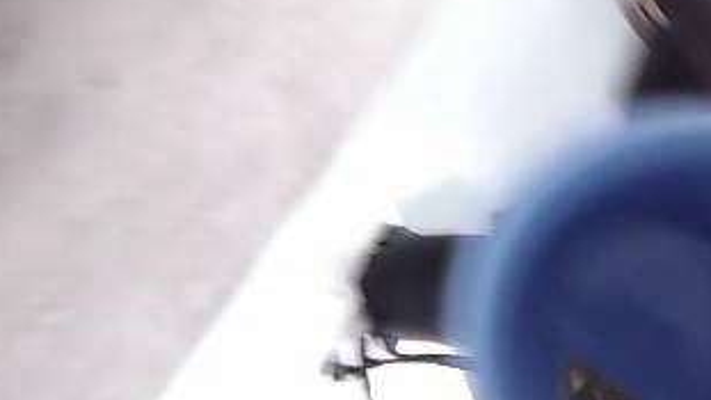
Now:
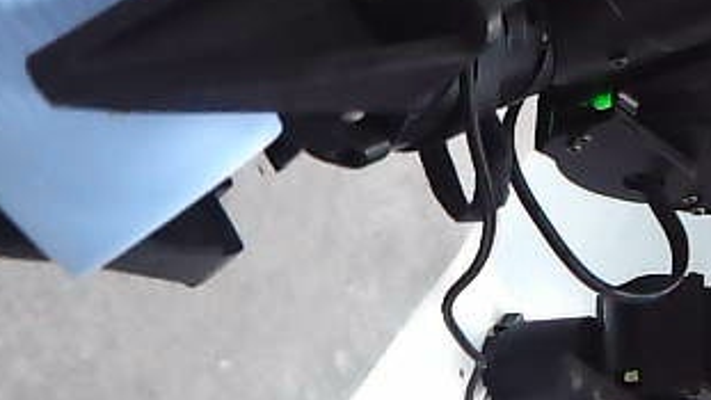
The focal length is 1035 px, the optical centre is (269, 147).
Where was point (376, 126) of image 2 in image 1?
moved
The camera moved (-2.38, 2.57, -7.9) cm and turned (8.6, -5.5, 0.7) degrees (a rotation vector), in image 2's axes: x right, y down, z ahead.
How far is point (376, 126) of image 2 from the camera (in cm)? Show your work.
Same point in image 1: it moved, so can't triangulate
Depth ≈ 22.9 cm
